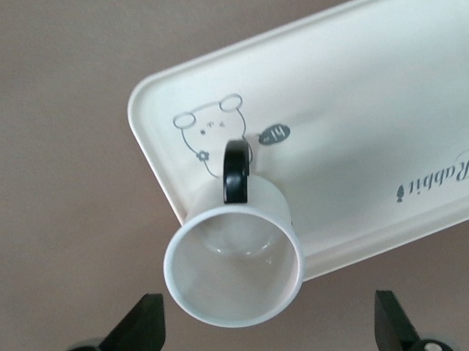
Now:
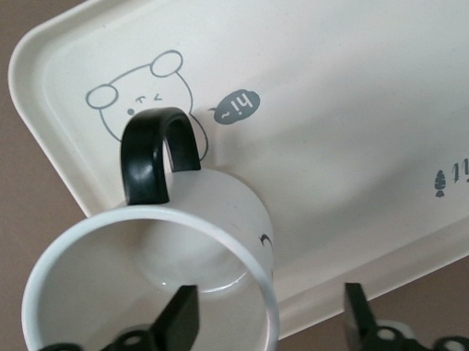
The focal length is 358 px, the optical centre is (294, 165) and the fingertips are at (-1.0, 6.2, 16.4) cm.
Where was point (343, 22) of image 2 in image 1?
[349, 87]
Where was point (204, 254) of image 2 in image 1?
[253, 232]
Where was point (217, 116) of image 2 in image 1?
[261, 139]
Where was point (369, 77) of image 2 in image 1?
[362, 123]
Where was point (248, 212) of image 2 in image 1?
[282, 206]
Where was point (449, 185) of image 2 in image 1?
[406, 195]
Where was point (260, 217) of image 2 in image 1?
[287, 208]
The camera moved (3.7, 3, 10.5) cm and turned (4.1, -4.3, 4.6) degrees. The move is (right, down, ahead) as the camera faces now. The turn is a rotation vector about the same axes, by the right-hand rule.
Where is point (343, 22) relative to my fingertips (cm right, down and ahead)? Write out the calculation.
Same point in image 1: (349, 87)
Lens distortion: small
With the camera's turn undone = (349, 87) rotated by (-4.1, 4.3, -4.6) degrees = (370, 107)
Shift in y = 107 - 22 = 85 px
Pixels from centre = 107 - 165 = -58 px
Depth = (focal length × move down - pixels from centre × move ahead) / shift = (358 × 3 - (-58) × 10.5) / 85 = (1074 - (-609)) / 85 = 1683 / 85 = 19.8 cm
Right of the camera = (x - centre x) × depth / focal length = (343 - 294) × 19.8 / 358 = 2.7 cm
Down from the camera = (y - centre y) × depth / focal length = (22 - 165) × 19.8 / 358 = -7.9 cm
Offset = (right, down, depth) - fingertips = (2.7, -7.9, 19.8) - (-1.0, 6.2, 16.4) = (3.7, -14.1, 3.4) cm
Would the fingertips close on that exact spot? no
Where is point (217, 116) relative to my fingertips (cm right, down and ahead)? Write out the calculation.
Same point in image 1: (261, 139)
Lens distortion: small
With the camera's turn undone = (261, 139) rotated by (-4.1, 4.3, -4.6) degrees = (287, 166)
Shift in x = 287 - 217 = 70 px
Pixels from centre = 287 - 294 = -7 px
Depth = (focal length × move right - pixels from centre × move ahead) / shift = (358 × 3.7 - (-7) × 10.5) / 70 = (1324.6 - (-73.5)) / 70 = 1398.1 / 70 = 20.0 cm
Right of the camera = (x - centre x) × depth / focal length = (217 - 294) × 20.0 / 358 = -4.3 cm
Down from the camera = (y - centre y) × depth / focal length = (116 - 165) × 20.0 / 358 = -2.7 cm
Offset = (right, down, depth) - fingertips = (-4.3, -2.7, 20.0) - (-1.0, 6.2, 16.4) = (-3.3, -8.9, 3.6) cm
Would the fingertips close on that exact spot? no
